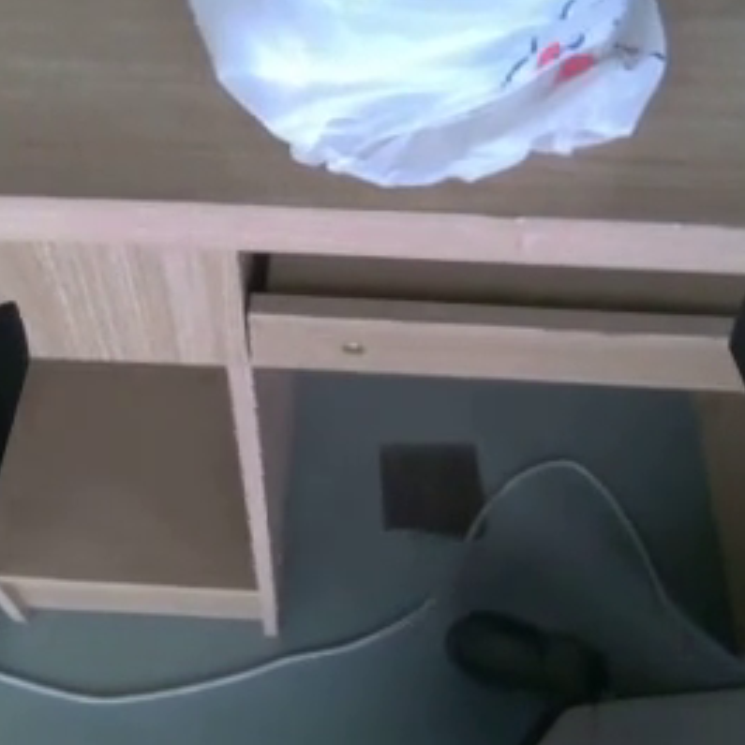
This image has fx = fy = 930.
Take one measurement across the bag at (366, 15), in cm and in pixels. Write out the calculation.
Actual span ≈ 19.9 cm
Edge pixels: (195, 15), (659, 15)
Apparent span = 659 - 195 = 464 px
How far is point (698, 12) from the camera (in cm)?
45.9
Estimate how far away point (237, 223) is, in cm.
39.1
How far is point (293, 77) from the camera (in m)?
0.36
